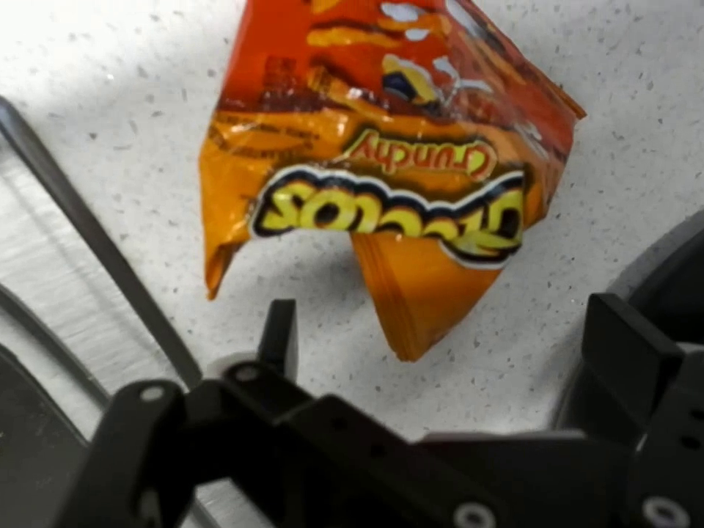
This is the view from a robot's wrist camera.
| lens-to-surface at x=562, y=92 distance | 18 cm |
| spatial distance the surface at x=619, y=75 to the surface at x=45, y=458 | 38 cm |
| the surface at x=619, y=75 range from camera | 21 cm |
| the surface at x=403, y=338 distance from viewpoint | 15 cm |
